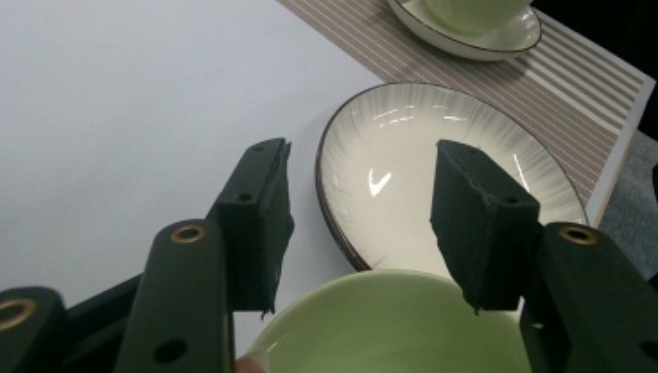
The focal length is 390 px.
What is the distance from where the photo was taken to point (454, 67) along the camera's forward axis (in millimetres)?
379

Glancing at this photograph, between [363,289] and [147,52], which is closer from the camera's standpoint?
[363,289]

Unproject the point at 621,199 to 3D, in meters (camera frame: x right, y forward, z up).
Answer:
(1.016, 1.322, -0.046)

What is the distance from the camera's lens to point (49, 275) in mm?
200

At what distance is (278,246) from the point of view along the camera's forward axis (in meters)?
0.091

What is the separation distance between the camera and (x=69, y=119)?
9.94 inches

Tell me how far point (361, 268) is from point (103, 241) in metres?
0.141

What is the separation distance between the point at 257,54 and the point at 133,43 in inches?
3.76

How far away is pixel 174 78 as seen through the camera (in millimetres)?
293

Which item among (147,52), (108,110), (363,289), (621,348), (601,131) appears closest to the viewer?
(621,348)

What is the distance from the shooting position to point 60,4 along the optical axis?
31.0 cm

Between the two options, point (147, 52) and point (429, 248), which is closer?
point (429, 248)

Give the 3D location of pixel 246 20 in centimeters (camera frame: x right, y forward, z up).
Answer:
(-7.5, 35.0, 15.1)

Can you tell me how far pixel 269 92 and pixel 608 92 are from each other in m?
0.376

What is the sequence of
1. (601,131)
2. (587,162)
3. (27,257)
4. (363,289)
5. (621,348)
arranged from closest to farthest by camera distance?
1. (621,348)
2. (363,289)
3. (27,257)
4. (587,162)
5. (601,131)

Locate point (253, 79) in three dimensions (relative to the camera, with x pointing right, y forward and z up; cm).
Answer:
(-6.0, 31.0, 8.5)

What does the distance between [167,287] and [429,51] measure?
37.9 cm

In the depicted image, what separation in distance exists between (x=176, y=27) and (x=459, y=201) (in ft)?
1.032

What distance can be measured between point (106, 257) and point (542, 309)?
212 millimetres

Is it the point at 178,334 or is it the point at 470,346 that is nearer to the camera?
the point at 178,334

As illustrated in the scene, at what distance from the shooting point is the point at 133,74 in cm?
28.5

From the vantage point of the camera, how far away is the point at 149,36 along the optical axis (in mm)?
311

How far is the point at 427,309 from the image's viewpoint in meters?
0.150
